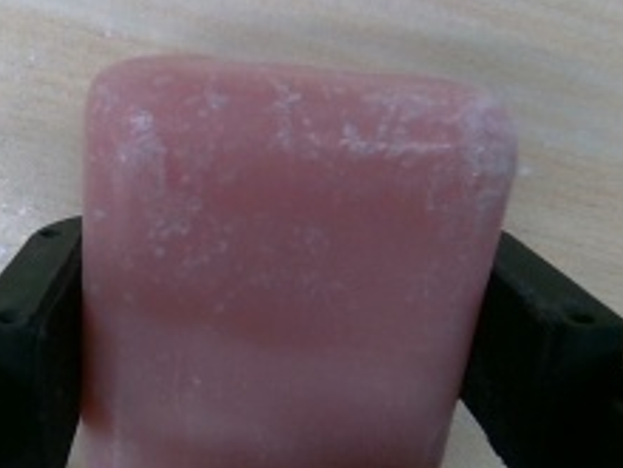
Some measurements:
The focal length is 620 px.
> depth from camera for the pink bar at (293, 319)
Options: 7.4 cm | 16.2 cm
7.4 cm
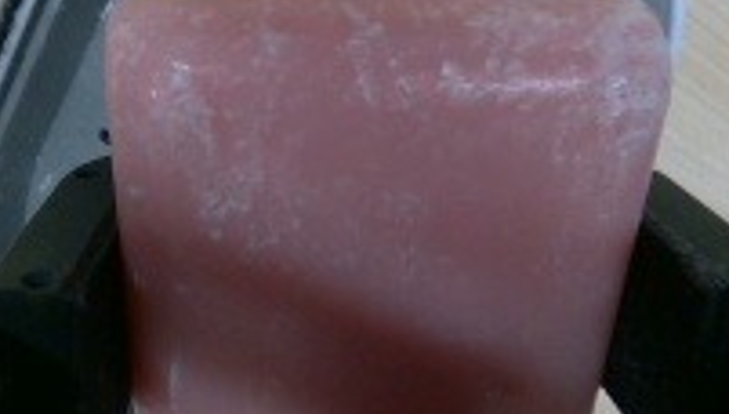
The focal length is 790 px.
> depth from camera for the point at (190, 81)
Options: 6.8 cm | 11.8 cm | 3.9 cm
6.8 cm
